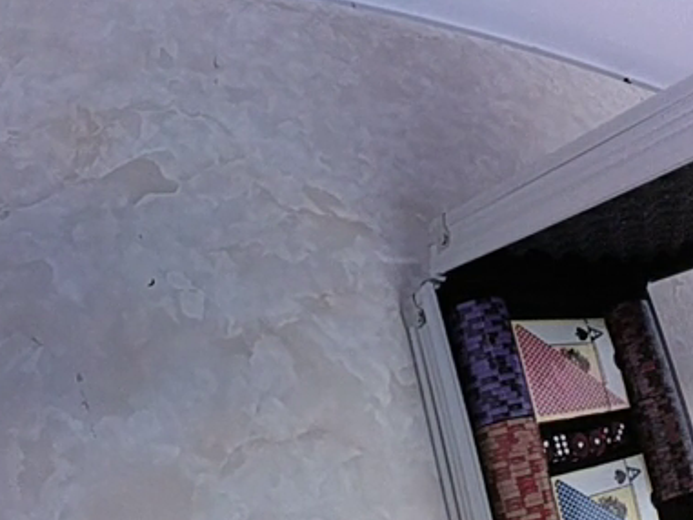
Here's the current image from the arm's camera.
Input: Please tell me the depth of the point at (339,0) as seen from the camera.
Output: 53.1 centimetres
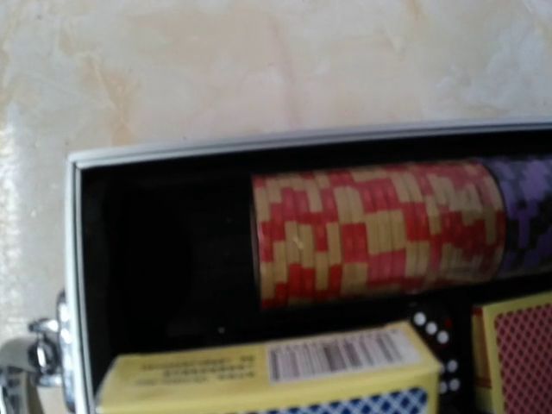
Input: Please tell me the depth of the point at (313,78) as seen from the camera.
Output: 16.4 centimetres
